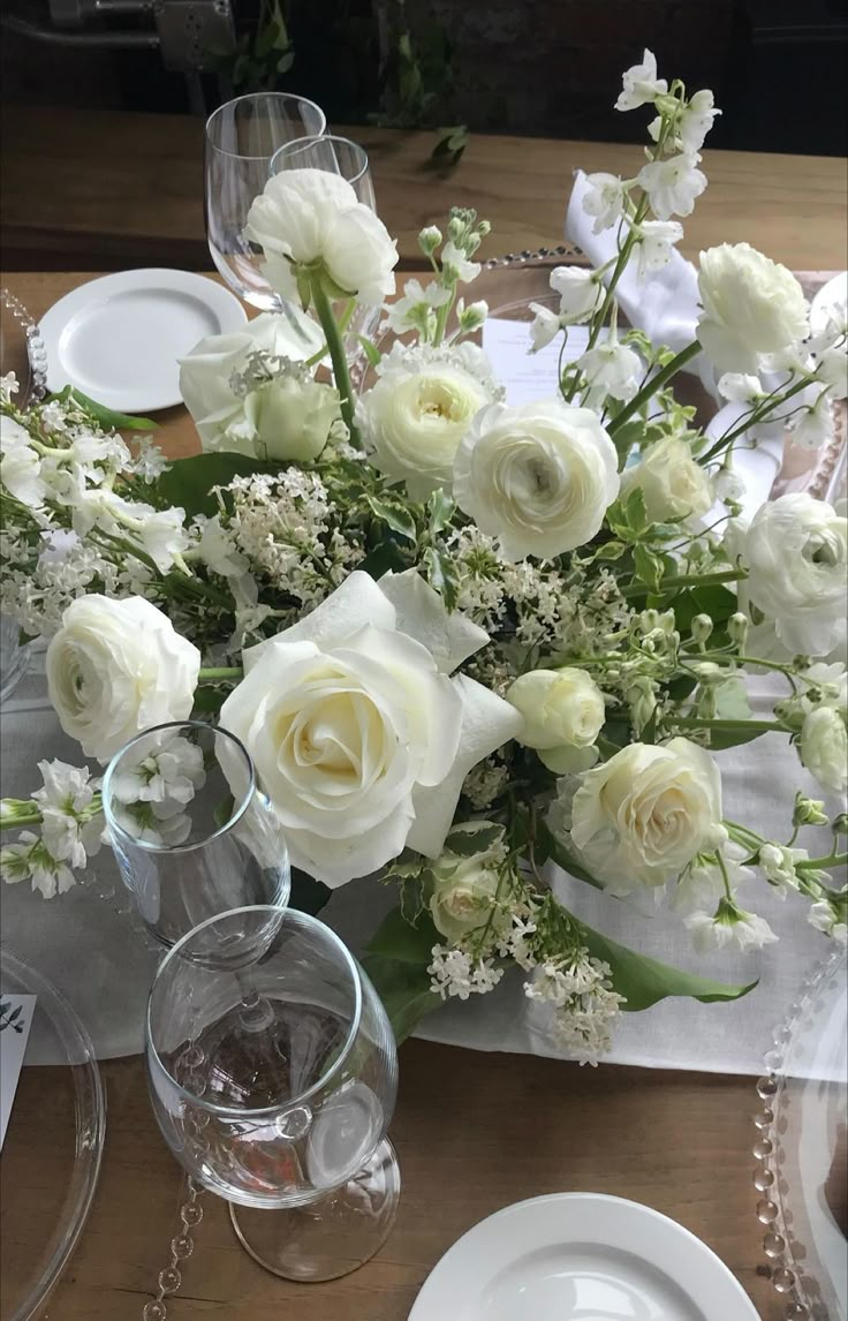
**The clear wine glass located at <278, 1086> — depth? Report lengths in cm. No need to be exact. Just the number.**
81

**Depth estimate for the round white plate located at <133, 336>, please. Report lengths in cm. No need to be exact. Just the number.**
127

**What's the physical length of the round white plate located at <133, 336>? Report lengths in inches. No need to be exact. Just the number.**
6

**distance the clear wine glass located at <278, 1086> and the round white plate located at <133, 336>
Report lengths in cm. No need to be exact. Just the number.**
64

